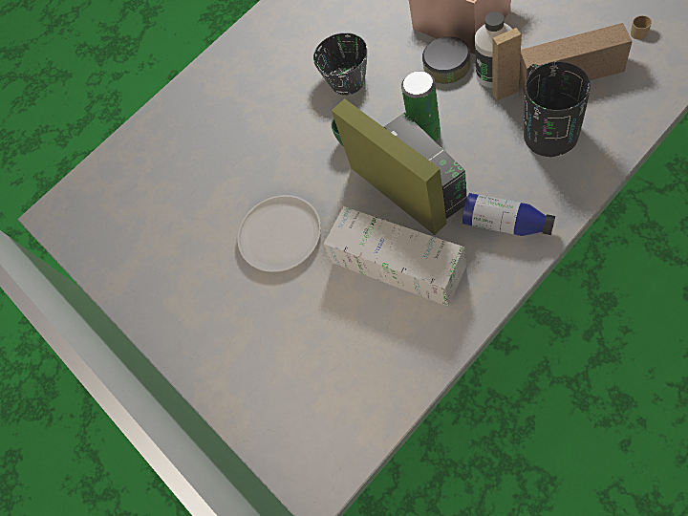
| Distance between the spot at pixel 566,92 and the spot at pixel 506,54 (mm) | 112 mm |
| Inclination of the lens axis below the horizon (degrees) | 62 degrees |
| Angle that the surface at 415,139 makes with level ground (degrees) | 0 degrees |
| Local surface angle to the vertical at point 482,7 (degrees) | 0 degrees |
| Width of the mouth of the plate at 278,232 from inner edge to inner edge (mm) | 138 mm |
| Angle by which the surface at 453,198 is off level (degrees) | 90 degrees |
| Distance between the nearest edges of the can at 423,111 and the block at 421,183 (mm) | 78 mm |
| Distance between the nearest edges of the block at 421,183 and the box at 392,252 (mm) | 34 mm |
